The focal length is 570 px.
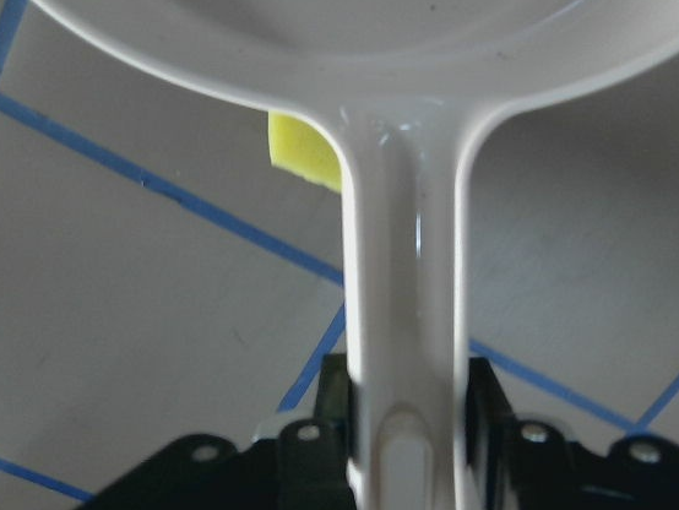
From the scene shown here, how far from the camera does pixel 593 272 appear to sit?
0.355m

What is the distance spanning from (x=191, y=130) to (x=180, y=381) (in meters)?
0.152

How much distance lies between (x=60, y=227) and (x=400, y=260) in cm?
24.9

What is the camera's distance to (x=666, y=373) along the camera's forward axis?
0.373m

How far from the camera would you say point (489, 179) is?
337 mm

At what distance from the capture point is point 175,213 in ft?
1.057

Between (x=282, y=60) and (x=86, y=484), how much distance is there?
0.337 meters

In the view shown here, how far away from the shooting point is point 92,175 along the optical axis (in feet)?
1.030

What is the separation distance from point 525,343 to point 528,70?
0.836 ft

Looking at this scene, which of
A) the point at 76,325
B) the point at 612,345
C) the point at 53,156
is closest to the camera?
the point at 53,156

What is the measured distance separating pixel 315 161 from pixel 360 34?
0.221 feet

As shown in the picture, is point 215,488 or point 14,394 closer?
point 215,488

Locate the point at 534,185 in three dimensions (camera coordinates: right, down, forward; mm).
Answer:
(118, -42, 340)

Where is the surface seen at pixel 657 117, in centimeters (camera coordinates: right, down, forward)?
(19.0, -8.2, 33.2)

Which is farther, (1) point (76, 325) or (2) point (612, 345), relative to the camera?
(2) point (612, 345)

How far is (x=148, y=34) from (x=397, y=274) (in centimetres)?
8.5

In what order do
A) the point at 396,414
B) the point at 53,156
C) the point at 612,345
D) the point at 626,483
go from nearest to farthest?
the point at 626,483 → the point at 396,414 → the point at 53,156 → the point at 612,345

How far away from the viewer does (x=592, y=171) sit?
0.339 m

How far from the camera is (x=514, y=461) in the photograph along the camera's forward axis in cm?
9.9

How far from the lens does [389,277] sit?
0.139 metres

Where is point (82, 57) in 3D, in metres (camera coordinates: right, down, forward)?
(-0.131, -0.101, 0.296)

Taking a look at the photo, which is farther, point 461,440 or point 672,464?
point 461,440

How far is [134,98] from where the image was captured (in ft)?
0.989
